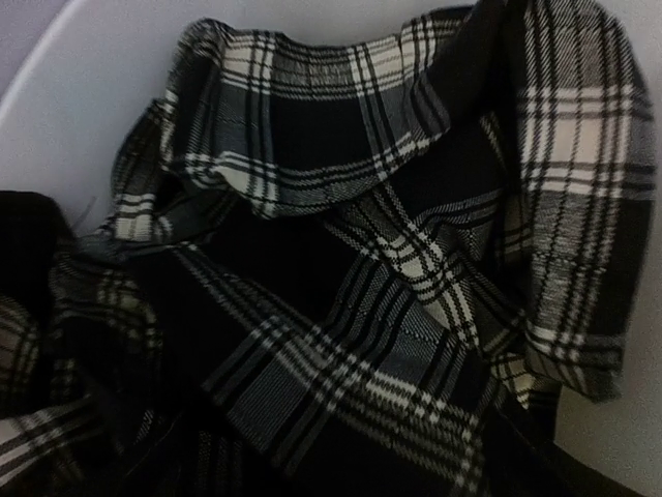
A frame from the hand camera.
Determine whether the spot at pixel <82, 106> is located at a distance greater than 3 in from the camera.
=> Yes.
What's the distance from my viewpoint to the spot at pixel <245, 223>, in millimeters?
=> About 138 mm.
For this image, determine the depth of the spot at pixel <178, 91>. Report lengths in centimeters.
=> About 13.5 cm.
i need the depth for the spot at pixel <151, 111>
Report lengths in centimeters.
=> About 15.1 cm.
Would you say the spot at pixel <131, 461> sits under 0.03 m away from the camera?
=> No.
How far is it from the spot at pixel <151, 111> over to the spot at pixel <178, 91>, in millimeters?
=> About 28 mm.
